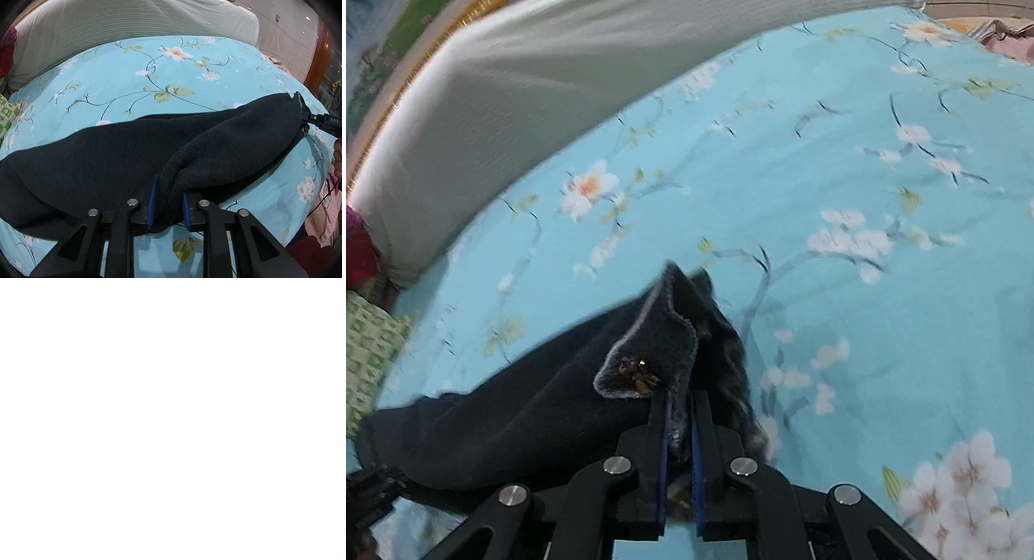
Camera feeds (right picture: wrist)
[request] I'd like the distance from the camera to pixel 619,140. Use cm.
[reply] Around 48.0 centimeters.
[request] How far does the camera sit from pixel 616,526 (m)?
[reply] The depth is 0.058 meters.
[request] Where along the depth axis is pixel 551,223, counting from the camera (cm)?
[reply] The camera is 44.8 centimeters from pixel 551,223.
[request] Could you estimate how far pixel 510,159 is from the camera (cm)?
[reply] I'd say 54.9 centimeters.
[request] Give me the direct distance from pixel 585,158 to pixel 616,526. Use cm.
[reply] Roughly 52.4 centimeters.
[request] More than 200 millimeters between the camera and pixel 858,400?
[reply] no
